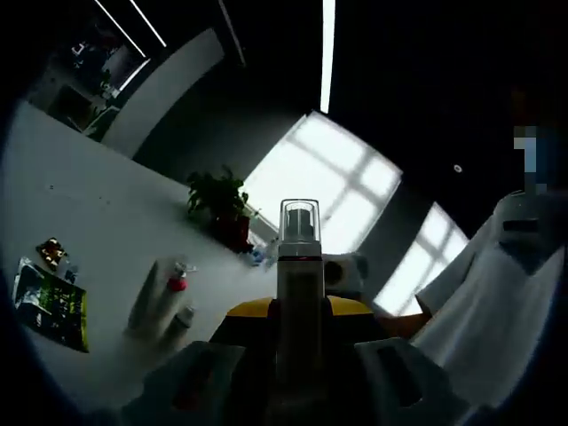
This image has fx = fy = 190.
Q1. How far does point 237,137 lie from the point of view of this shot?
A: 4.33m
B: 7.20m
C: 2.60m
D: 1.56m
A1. C

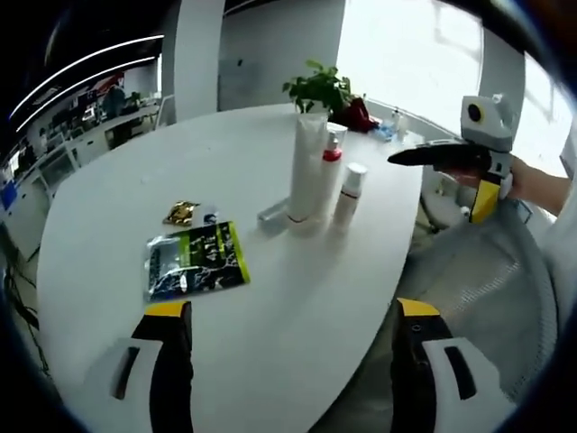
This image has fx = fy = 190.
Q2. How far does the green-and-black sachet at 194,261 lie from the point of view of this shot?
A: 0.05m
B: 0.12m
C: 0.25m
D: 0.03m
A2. C

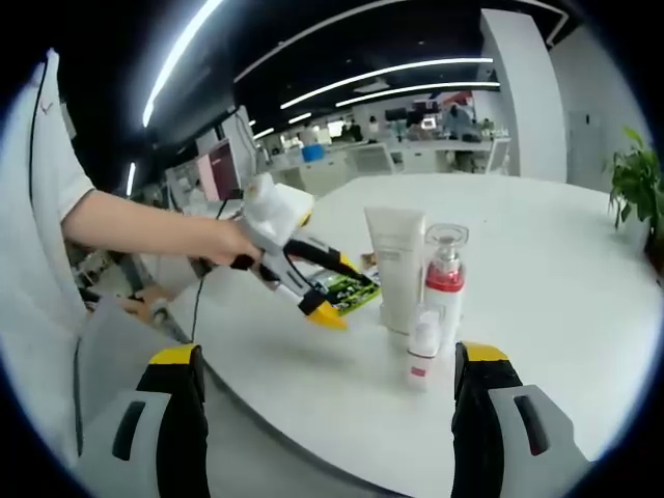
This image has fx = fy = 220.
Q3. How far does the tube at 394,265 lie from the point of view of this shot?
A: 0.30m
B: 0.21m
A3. B

